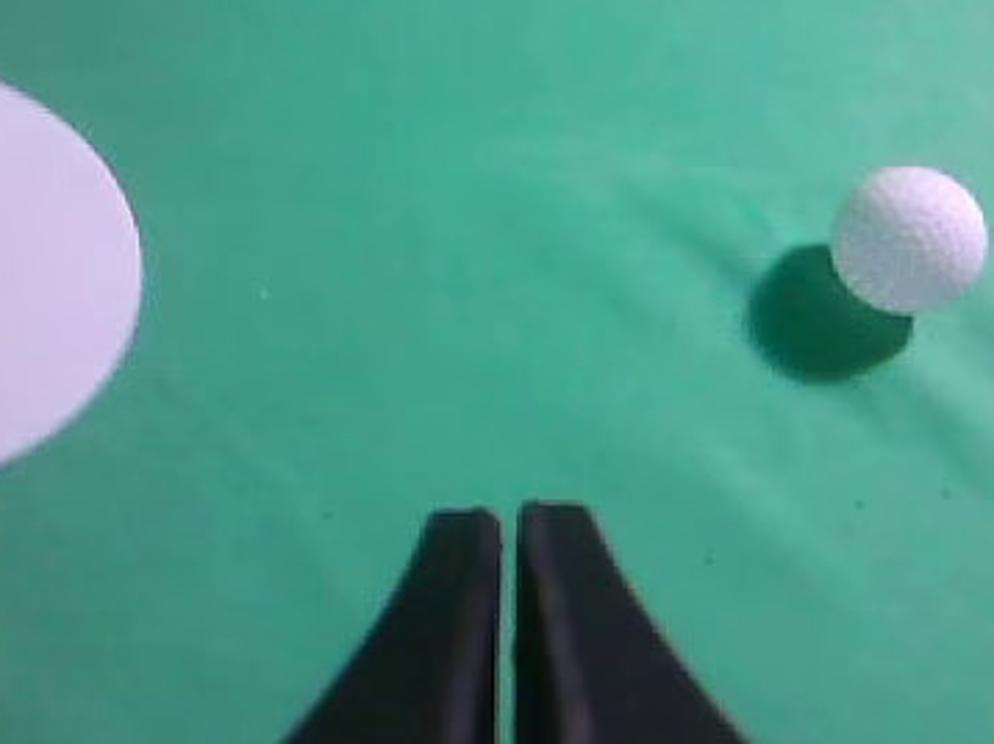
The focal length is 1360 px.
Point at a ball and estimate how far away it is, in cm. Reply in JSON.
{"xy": [912, 231], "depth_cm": 35.4}
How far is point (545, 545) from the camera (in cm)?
10.8
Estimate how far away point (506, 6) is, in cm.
42.3
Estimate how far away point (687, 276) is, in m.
0.375
